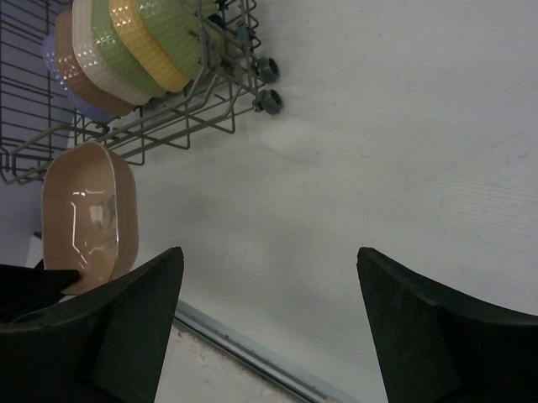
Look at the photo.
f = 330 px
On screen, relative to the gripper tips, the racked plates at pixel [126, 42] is higher.
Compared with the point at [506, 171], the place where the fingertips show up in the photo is lower.
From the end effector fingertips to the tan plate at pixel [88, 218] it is 29 cm.
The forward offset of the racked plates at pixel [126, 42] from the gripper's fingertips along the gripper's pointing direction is 33 cm.
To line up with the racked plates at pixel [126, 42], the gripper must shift left.
